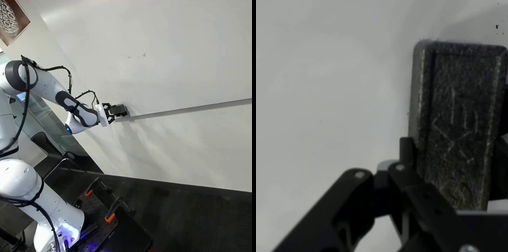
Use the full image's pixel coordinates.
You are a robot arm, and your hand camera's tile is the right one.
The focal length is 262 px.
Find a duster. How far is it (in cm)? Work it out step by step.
Pixel: (464, 94)
Edge pixels: (408, 121), (499, 129)
Size in the image = √((499 − 408)² + (129 − 121)²) = 91 px
True size ≈ 5.6 cm
Depth = focal length × true size ÷ size in the image = 262 × 5.6 ÷ 91 = 16.1 cm
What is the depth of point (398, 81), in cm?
17.9
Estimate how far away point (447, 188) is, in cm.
16.5
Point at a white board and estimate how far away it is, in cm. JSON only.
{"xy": [296, 84], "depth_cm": 15.9}
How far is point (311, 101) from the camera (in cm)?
16.3
